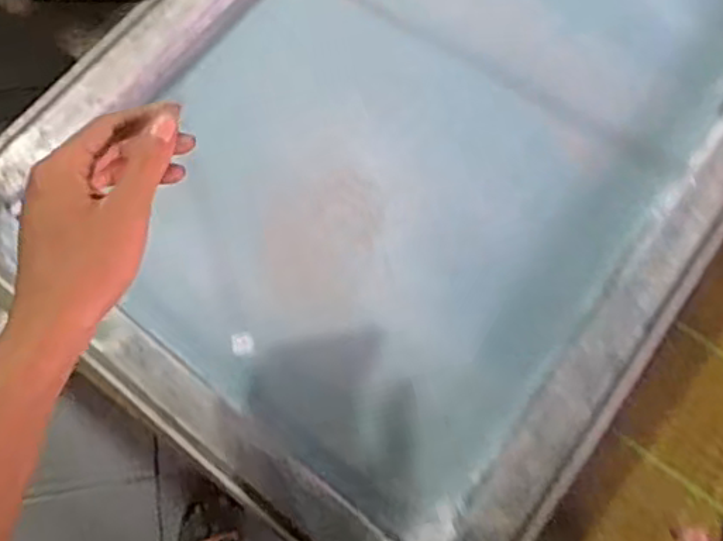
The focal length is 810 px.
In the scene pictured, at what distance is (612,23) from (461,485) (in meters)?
0.43

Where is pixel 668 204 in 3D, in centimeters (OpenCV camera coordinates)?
(24.6, -5.6, 65.9)

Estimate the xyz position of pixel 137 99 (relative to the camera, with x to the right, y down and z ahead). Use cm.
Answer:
(-19.0, -14.6, 66.6)

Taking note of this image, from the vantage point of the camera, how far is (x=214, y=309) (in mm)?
633

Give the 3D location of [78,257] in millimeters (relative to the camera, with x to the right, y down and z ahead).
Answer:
(-144, -8, 410)

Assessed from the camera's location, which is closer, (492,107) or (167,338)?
(167,338)

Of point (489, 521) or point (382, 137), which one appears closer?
point (489, 521)

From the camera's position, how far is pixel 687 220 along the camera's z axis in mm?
646

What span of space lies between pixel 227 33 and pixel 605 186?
34.7cm

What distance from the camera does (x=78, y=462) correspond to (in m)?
1.50

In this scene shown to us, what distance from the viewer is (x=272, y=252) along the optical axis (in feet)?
2.09

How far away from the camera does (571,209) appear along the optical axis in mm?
661

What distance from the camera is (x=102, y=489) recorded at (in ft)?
4.95

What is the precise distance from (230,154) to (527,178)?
24.5 centimetres

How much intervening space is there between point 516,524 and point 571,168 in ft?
0.92

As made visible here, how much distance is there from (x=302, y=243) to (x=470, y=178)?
0.485ft

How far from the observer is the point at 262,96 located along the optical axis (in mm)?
659

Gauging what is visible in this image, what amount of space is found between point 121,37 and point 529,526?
486 millimetres

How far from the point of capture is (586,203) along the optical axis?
66.3 centimetres

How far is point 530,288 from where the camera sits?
64.8 centimetres

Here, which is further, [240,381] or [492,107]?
[492,107]
